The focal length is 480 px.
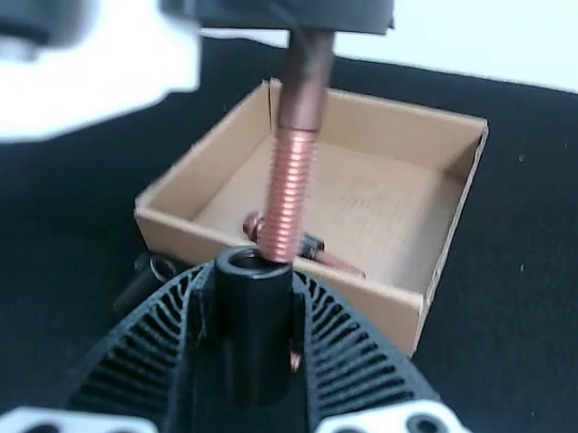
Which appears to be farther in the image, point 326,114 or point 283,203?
point 326,114

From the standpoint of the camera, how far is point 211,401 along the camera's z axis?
0.700ft

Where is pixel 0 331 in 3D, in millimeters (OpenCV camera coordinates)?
(-146, 58, 245)

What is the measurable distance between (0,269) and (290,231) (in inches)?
9.18

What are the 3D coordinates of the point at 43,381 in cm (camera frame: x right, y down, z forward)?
(-11.4, 7.6, 22.4)

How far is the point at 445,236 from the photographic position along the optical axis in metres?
0.280

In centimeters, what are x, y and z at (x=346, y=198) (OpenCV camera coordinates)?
(3.6, -1.1, 30.6)

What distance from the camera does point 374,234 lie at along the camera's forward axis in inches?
11.15

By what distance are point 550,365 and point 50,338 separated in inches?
9.37

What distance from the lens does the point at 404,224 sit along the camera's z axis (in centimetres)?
28.8

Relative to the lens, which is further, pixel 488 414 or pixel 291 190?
pixel 488 414

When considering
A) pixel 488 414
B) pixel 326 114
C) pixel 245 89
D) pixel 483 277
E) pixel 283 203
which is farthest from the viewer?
pixel 245 89

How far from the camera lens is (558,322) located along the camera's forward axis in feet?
0.780

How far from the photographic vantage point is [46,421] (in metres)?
0.073

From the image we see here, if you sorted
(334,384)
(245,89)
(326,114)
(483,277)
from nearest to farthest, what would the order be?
1. (334,384)
2. (483,277)
3. (326,114)
4. (245,89)

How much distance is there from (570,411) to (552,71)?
30.3 cm

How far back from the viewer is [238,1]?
6.4 cm

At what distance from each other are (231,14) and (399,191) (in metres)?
0.258

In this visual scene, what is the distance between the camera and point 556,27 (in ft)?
1.273

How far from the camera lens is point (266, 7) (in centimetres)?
6.8

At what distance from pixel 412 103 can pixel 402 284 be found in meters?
0.187

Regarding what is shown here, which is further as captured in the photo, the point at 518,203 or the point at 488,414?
the point at 518,203

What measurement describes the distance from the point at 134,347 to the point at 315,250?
164mm
